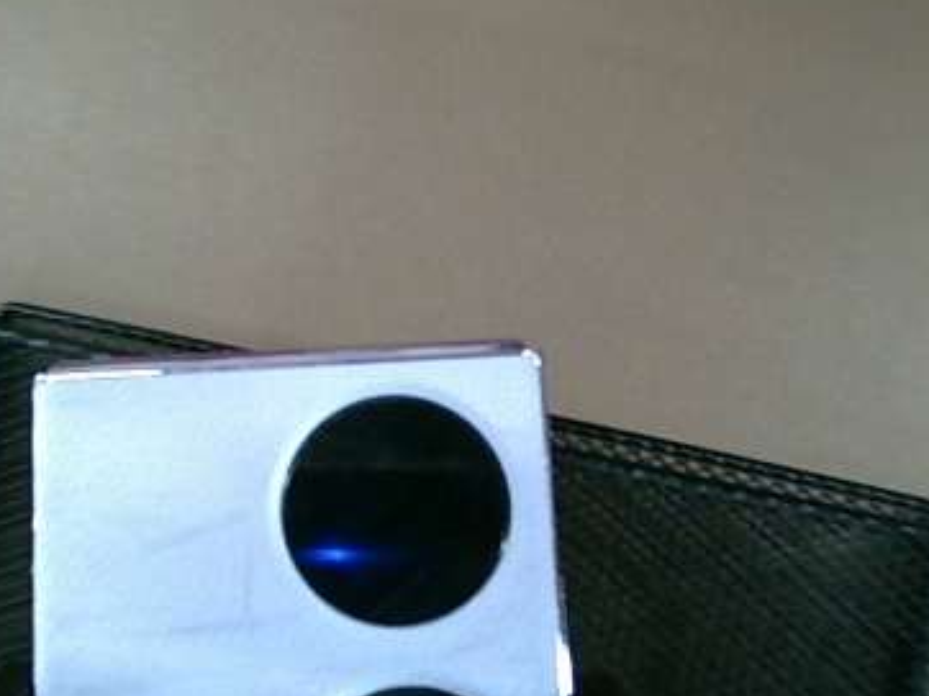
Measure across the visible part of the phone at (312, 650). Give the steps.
Actual size ≈ 7.4 cm
Edges: (34, 654), (565, 648)
Size in the image = √((565 − 34)² + (654 − 648)²) = 531 px
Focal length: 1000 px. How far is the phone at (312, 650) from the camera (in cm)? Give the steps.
Distance = focal length × actual size / size in the image = 1000 × 7.4 / 531 = 13.9 cm
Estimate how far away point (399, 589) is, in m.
0.139
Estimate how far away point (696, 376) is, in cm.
24.6
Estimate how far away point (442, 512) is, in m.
0.141
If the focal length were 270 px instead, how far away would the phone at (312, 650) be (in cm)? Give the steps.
Distance = focal length × actual size / size in the image = 270 × 7.4 / 531 = 3.8 cm
